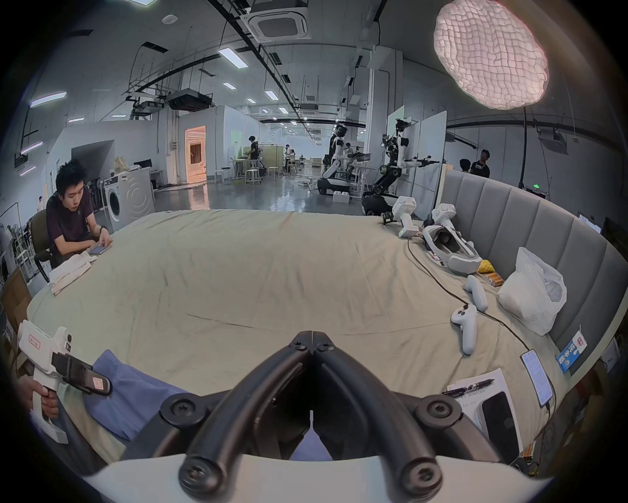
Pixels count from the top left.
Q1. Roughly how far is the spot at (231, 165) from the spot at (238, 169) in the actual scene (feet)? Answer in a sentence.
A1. A straight line from the spot at (231, 165) to the spot at (238, 169) would be 1.4 ft long.

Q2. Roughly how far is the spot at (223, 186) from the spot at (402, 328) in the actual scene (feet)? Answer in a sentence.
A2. A straight line from the spot at (223, 186) to the spot at (402, 328) would be 18.9 ft long.

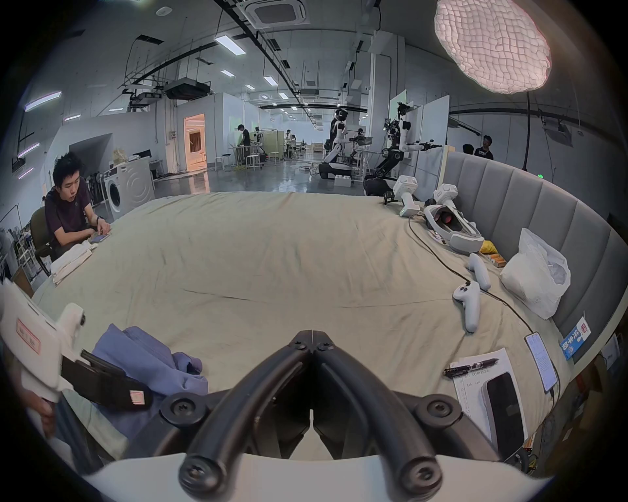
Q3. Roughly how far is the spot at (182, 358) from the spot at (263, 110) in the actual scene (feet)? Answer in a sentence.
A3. A straight line from the spot at (182, 358) to the spot at (263, 110) would be 25.4 ft long.

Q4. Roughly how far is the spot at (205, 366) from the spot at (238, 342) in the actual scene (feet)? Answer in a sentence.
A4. A straight line from the spot at (205, 366) to the spot at (238, 342) would be 0.2 ft long.

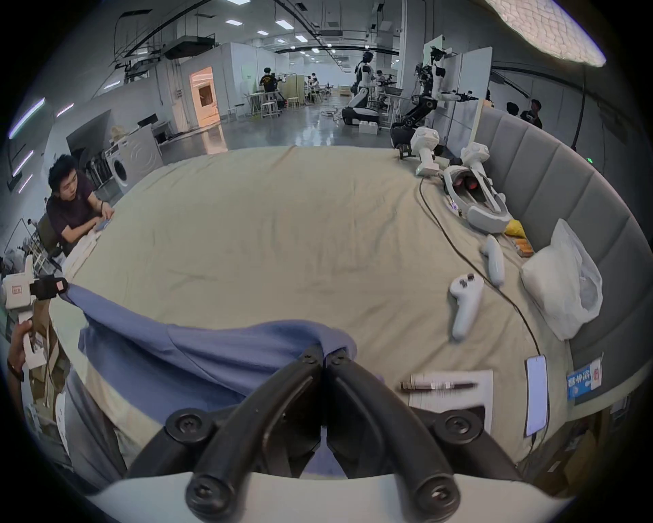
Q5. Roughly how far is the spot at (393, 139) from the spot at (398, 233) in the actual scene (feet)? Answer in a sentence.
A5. A straight line from the spot at (393, 139) to the spot at (398, 233) would be 7.7 ft long.

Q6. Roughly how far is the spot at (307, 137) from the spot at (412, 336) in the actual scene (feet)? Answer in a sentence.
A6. A straight line from the spot at (307, 137) to the spot at (412, 336) would be 10.4 ft long.

